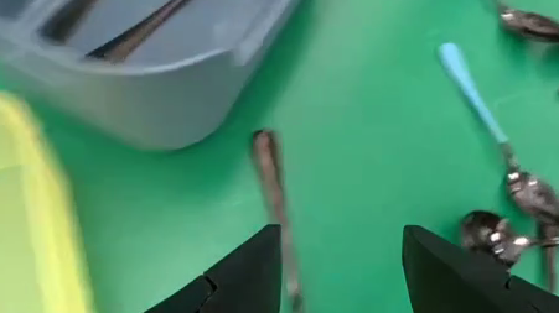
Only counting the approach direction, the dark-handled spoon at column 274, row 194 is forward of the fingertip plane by 143 millimetres.
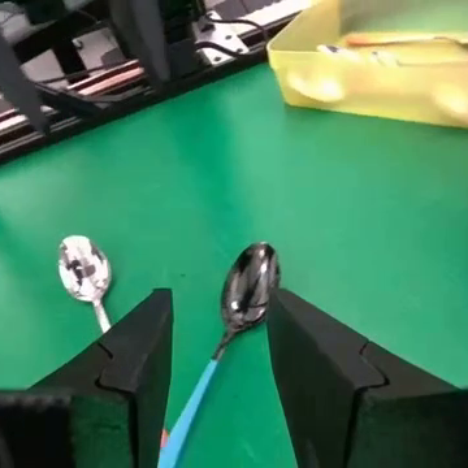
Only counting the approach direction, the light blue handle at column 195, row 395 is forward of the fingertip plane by 125 millimetres.
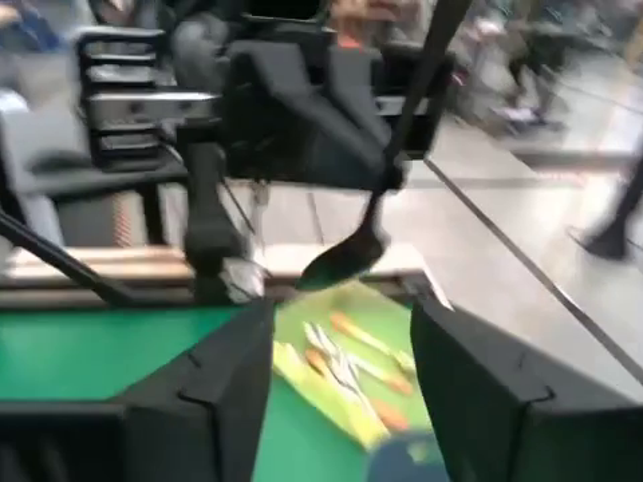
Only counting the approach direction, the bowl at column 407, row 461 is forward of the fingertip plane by 225 millimetres.
